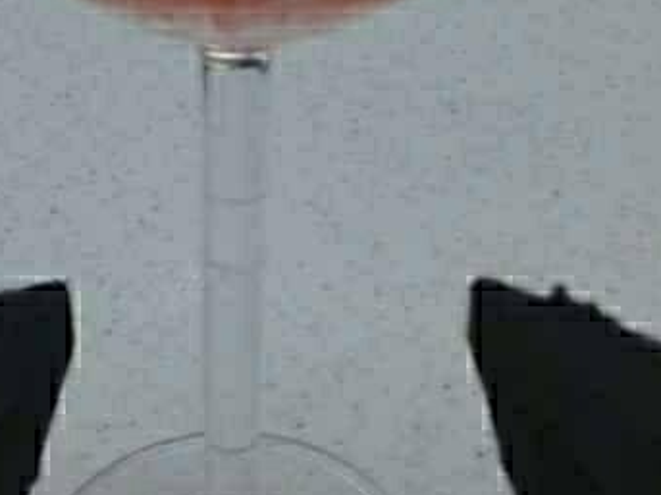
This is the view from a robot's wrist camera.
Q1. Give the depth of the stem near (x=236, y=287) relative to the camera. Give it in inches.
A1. 7.6

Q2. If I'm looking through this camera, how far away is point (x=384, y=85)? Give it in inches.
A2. 15.2

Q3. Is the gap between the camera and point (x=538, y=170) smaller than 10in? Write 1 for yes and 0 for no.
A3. 0

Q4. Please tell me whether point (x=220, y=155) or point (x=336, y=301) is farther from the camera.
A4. point (x=336, y=301)

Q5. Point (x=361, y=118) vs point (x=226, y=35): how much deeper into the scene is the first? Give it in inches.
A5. 8.8

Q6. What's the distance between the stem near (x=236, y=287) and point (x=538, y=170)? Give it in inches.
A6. 6.8

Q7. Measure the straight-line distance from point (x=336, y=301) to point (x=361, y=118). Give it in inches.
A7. 3.5

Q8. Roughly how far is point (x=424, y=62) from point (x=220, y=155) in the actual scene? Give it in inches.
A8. 9.1

